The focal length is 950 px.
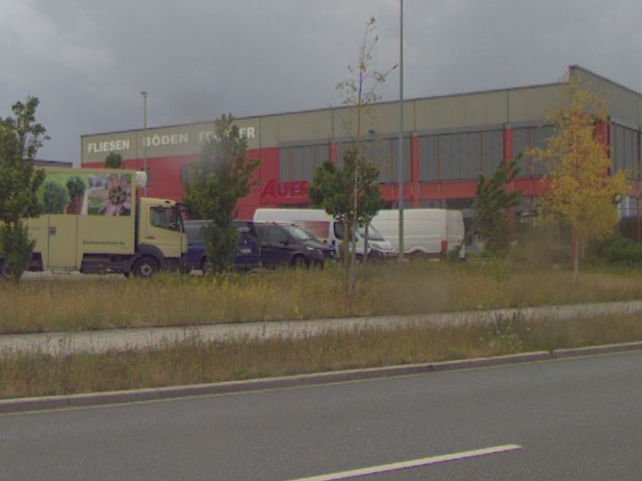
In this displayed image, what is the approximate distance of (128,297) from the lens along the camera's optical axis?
778 inches

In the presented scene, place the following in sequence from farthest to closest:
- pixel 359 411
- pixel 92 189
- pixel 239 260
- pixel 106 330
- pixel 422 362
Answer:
1. pixel 239 260
2. pixel 92 189
3. pixel 106 330
4. pixel 422 362
5. pixel 359 411

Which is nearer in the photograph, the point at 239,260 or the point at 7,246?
the point at 7,246

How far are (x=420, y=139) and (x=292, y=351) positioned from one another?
61.8 metres

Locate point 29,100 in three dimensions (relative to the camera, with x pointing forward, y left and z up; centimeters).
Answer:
(2332, 739, 345)

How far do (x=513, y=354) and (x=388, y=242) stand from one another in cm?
2479

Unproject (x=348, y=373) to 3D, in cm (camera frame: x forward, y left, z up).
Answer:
(1167, -28, -152)

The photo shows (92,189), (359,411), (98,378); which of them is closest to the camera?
(359,411)

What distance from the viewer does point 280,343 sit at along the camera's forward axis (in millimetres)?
14070

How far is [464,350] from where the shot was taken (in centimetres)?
1403

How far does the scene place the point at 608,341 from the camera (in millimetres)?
17031

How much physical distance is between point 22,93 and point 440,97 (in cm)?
5187

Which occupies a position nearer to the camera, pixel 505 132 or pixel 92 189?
pixel 92 189

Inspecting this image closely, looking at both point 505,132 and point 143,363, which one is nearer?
point 143,363

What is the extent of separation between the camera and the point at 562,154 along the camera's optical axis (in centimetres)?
3407

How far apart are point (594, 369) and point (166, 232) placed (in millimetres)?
18619

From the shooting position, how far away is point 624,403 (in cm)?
1000

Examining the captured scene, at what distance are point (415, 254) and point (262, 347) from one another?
89.2 feet

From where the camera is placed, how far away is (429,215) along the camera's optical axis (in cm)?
4253

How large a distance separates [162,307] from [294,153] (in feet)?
199

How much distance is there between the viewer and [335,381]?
11.1 meters

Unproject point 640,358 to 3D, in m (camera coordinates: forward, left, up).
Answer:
(14.27, -4.17, -1.53)

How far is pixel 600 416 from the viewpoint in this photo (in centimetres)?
907
